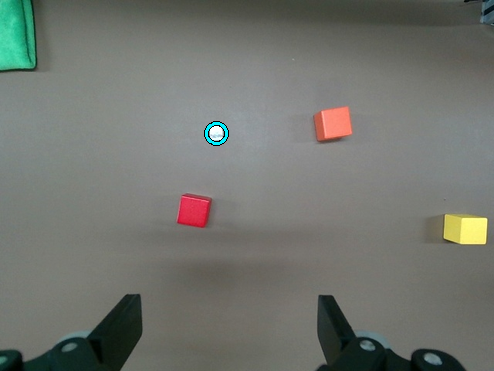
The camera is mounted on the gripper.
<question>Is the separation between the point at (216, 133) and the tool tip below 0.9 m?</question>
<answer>yep</answer>
